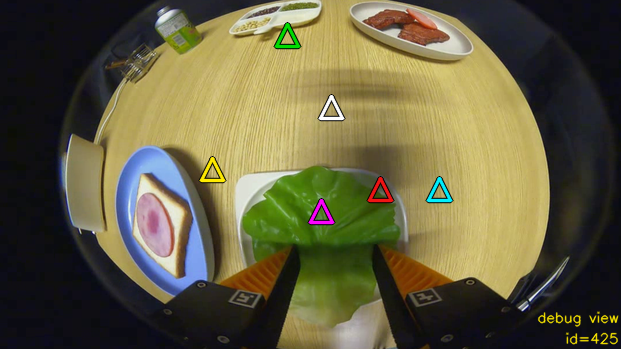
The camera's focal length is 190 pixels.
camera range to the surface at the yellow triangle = 0.186 meters
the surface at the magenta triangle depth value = 0.139 meters
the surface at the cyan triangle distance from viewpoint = 0.148 meters
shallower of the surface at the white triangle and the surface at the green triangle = The surface at the white triangle
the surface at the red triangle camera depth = 0.147 meters
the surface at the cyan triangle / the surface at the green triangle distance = 0.306 meters
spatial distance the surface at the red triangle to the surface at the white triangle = 0.100 meters
